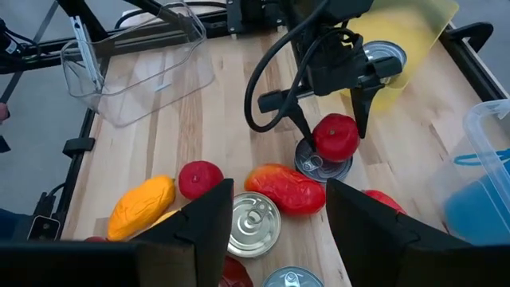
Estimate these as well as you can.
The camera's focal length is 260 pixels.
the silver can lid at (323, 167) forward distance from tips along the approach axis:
25.5 cm
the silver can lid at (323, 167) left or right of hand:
right
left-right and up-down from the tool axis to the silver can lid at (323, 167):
right 8.9 cm; down 11.0 cm
